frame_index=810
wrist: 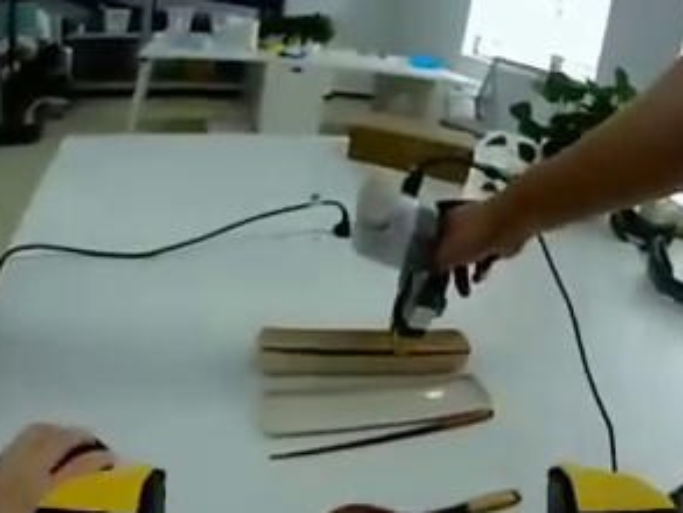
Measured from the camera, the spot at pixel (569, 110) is 107.2 cm away.
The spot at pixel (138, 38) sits 480.8 cm from the camera.
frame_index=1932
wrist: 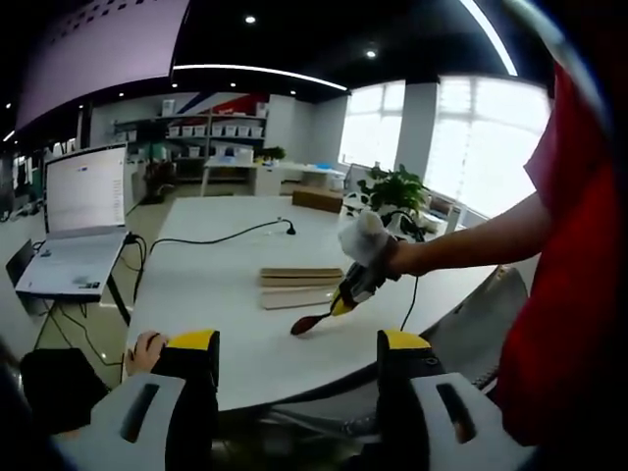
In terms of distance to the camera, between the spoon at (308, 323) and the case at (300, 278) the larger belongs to the case.
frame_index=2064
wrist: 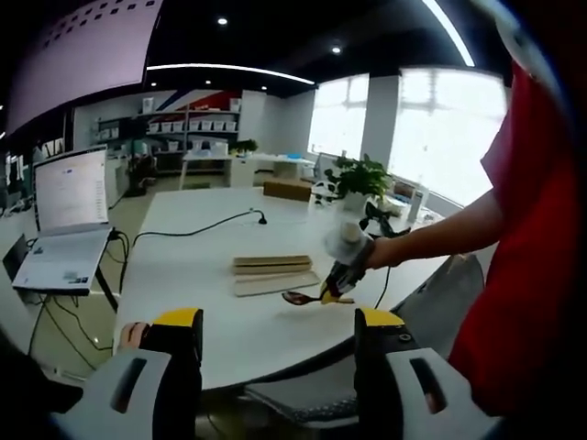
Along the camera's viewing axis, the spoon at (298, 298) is 39.6 cm out.
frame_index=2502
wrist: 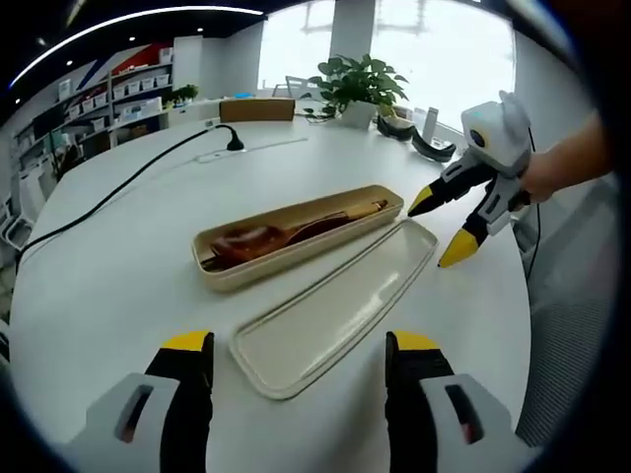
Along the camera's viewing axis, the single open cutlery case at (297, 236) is 17.7 cm out.
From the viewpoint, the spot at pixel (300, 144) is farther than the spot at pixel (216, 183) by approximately 19.1 cm.
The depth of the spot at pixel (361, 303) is 15.2 cm.
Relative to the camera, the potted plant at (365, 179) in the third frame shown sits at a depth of 111.6 cm.
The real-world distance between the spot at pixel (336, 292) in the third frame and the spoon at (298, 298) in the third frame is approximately 8.2 cm.
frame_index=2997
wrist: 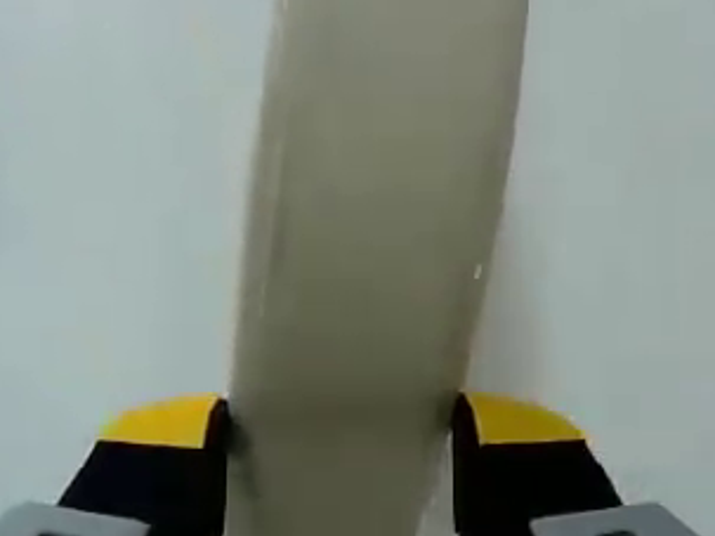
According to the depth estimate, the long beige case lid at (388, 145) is 9.6 cm from the camera.
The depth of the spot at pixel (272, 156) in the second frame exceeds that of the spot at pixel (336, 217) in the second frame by 237.2 cm.
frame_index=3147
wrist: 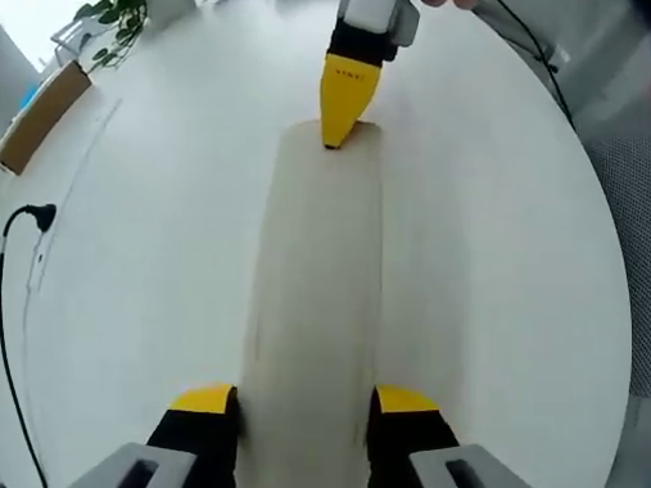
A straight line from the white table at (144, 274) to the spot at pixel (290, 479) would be 15.6 cm long.
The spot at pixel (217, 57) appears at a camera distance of 26.9 cm.
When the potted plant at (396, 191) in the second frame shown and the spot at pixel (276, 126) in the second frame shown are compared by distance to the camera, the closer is the potted plant at (396, 191) in the second frame shown.
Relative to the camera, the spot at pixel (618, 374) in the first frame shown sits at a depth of 55.9 cm.
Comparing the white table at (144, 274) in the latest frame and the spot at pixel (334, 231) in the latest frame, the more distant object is the white table at (144, 274) in the latest frame.
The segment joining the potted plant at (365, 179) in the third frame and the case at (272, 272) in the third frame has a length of 87.9 cm.
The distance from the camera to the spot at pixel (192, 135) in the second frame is 443.2 cm.
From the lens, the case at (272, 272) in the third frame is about 54.8 cm away.
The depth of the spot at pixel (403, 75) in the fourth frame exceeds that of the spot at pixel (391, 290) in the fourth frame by 153.1 cm.
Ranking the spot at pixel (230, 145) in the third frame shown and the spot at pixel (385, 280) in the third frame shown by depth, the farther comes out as the spot at pixel (230, 145) in the third frame shown.
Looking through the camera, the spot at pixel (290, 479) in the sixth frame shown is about 7.7 cm away.
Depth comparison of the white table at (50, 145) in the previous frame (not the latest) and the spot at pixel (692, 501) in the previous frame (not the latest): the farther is the white table at (50, 145) in the previous frame (not the latest).
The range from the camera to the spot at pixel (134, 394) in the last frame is 12.4 cm.
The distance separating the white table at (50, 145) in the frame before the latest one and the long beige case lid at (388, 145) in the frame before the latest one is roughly 19.3 cm.
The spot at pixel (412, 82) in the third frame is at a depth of 190.7 cm.
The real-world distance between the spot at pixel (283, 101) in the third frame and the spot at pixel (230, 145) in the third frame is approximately 325.2 cm.
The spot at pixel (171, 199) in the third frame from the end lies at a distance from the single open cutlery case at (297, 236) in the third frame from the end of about 19.3 cm.
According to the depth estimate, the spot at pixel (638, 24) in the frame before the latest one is 18.9 cm from the camera.
